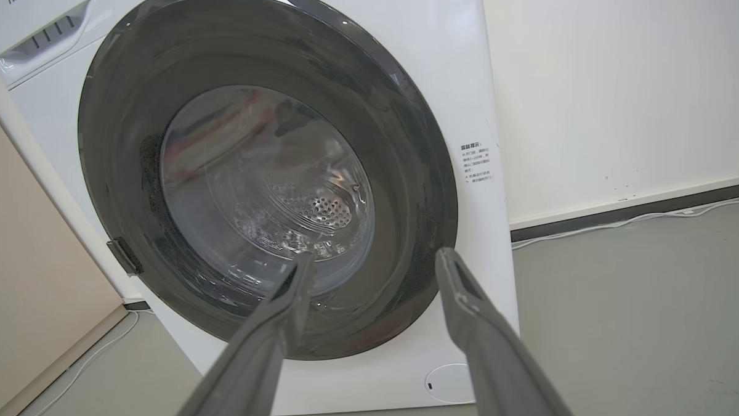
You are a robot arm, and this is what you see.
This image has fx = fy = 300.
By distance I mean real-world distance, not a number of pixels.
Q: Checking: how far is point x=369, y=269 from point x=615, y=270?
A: 0.705 metres.
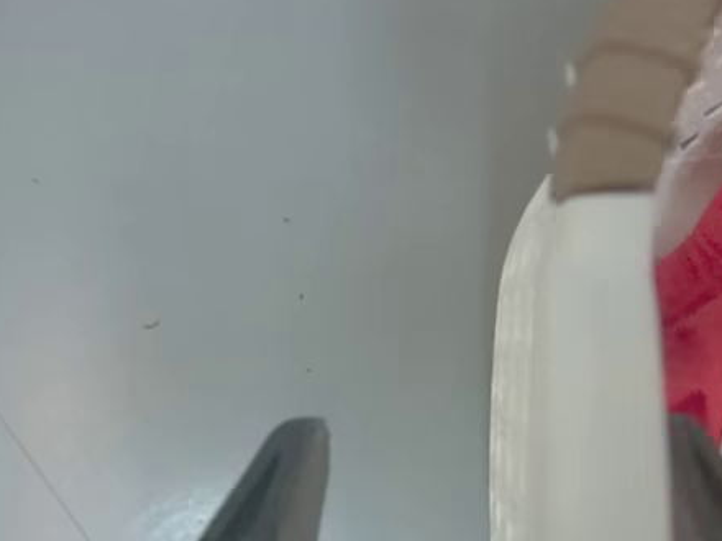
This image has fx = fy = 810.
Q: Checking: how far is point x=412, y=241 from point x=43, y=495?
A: 0.119 metres.
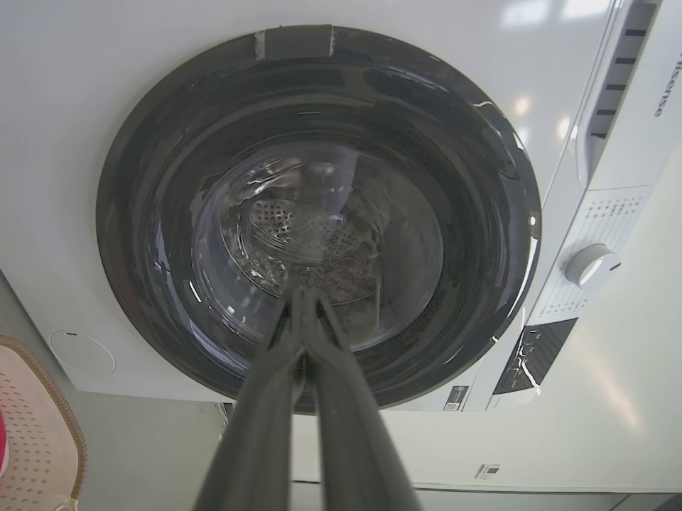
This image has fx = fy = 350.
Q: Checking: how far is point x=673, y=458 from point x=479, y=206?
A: 1.769 metres.
